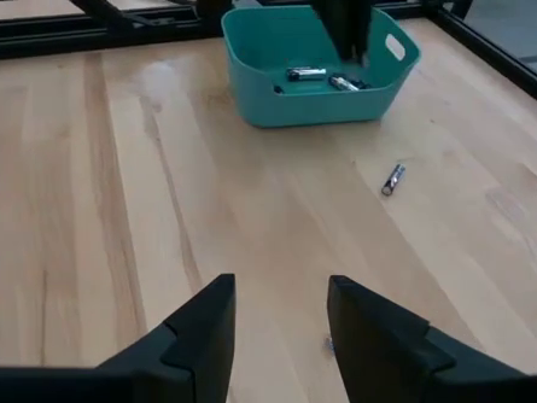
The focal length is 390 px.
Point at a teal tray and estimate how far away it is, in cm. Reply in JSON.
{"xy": [275, 35], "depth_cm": 48.9}
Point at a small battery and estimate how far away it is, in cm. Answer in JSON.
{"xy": [398, 170], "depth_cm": 40.3}
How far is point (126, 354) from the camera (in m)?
0.063
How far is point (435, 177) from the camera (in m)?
0.406
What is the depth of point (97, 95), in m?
0.464
